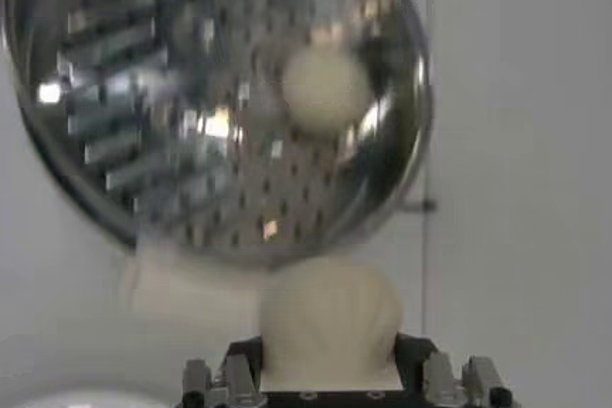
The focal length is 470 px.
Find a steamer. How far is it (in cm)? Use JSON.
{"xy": [138, 129], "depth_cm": 34.3}
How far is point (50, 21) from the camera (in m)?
0.320
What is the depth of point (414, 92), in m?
0.374
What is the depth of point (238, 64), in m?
0.382
